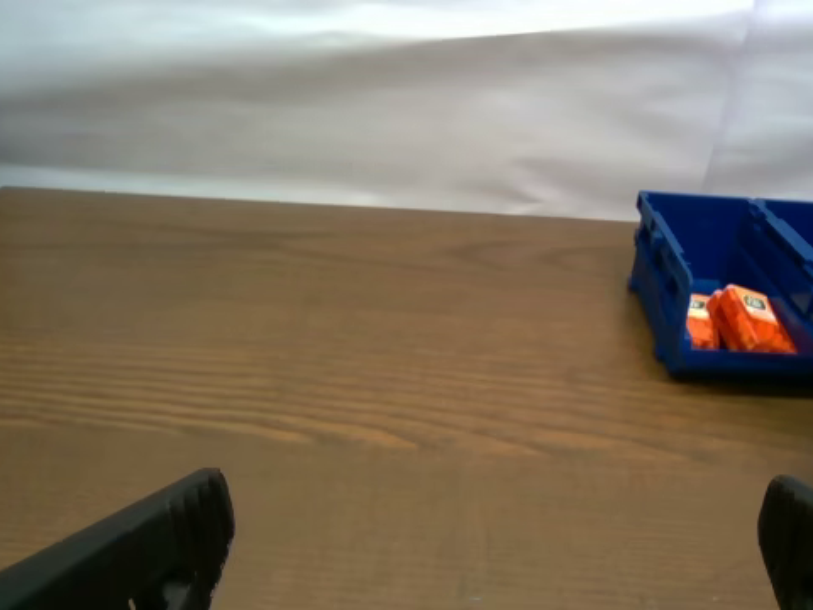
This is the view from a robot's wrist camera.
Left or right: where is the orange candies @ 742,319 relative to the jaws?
right
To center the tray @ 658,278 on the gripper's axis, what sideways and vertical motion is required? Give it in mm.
109 mm right, 90 mm down
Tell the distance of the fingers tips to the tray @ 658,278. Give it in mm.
around 341 mm
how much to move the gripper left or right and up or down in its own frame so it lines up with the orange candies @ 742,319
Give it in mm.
160 mm right, 102 mm down
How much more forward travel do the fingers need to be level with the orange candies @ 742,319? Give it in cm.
around 27.2 cm
